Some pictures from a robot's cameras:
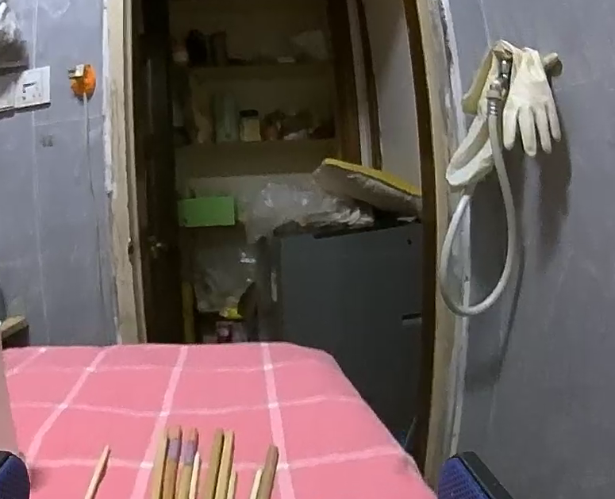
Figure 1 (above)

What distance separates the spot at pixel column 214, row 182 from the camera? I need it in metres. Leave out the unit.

2.27

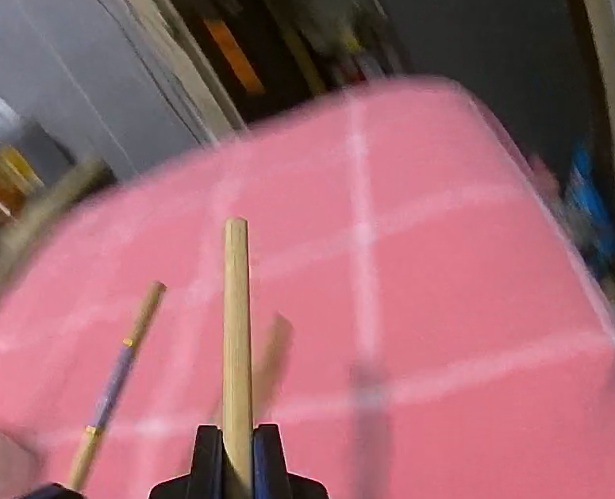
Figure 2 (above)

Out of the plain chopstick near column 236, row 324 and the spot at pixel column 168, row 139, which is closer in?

plain chopstick near column 236, row 324

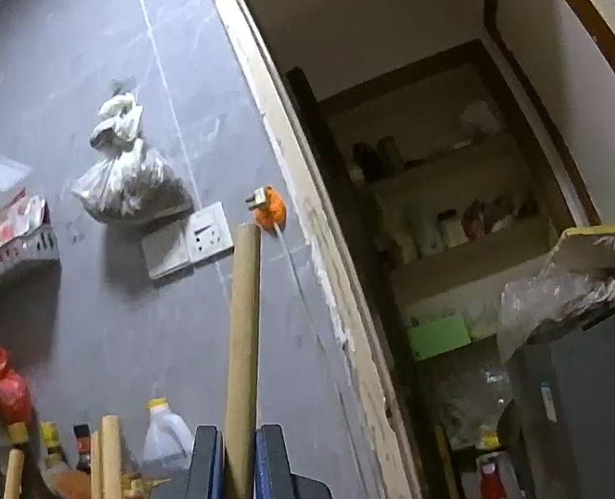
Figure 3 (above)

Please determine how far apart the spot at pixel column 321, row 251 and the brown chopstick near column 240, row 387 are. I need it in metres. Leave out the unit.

0.68

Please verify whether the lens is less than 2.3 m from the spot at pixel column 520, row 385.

yes

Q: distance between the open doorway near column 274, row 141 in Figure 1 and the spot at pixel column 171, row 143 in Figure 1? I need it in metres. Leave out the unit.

0.63

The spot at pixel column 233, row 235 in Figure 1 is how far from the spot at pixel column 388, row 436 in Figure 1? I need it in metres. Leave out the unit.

1.88

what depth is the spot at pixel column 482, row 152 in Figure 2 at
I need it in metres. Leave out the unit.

0.28

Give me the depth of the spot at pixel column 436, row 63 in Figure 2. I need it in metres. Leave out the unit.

1.06

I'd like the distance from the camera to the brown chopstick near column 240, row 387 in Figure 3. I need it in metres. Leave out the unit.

0.12

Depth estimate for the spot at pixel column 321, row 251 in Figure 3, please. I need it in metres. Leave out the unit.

0.79

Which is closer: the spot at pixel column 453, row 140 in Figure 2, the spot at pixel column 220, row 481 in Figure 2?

spot at pixel column 220, row 481 in Figure 2

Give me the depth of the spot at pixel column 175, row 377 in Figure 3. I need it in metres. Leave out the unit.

0.81

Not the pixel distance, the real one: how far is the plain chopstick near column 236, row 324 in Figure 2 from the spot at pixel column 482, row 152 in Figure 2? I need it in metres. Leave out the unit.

0.21

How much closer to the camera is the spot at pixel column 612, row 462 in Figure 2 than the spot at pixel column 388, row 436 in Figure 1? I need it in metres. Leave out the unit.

0.28

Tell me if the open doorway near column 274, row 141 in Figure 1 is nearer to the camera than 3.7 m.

yes

